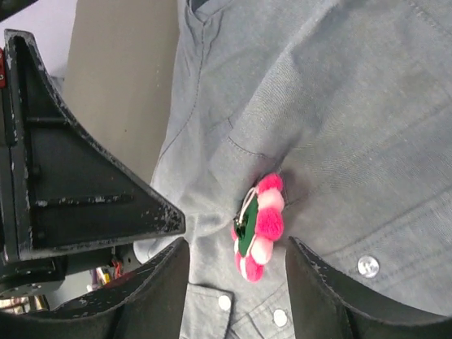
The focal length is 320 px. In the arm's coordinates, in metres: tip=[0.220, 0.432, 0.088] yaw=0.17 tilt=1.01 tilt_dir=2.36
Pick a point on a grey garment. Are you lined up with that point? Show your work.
Grey garment: at (371, 101)
Spot straight below the gripper: (278, 230)
Error right in the image ≈ 0.034 m
Error up in the image ≈ 0.069 m
Image right, in the arm's axes = (cos(yaw), sin(yaw)) = (cos(0.17), sin(0.17)) = (0.986, 0.169)
Image up, in the arm's axes = (-sin(yaw), cos(yaw)) = (-0.169, 0.986)
Move = error right × image right + error up × image up = 0.034 × (0.986, 0.169) + 0.069 × (-0.169, 0.986) = (0.022, 0.074) m
New position = tip + move = (0.220, 0.432) + (0.022, 0.074) = (0.242, 0.506) m
Length of the move = √(0.022² + 0.074²) = 0.077 m
Lined up (within 0.02 m)? 0.077 ≥ 0.02, so no
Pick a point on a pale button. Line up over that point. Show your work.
Pale button: at (279, 316)
Spot straight below the gripper: (278, 230)
Error right in the image ≈ -0.026 m
Error up in the image ≈ -0.073 m
Image right, in the arm's axes = (cos(yaw), sin(yaw)) = (cos(0.17), sin(0.17)) = (0.986, 0.169)
Image up, in the arm's axes = (-sin(yaw), cos(yaw)) = (-0.169, 0.986)
Move = error right × image right + error up × image up = -0.026 × (0.986, 0.169) + (-0.073) × (-0.169, 0.986) = (-0.013, -0.076) m
New position = tip + move = (0.220, 0.432) + (-0.013, -0.076) = (0.207, 0.356) m
Length of the move = √((-0.013)² + (-0.076)²) = 0.077 m
Already lined up (within 0.02 m)? 0.077 ≥ 0.02, so no
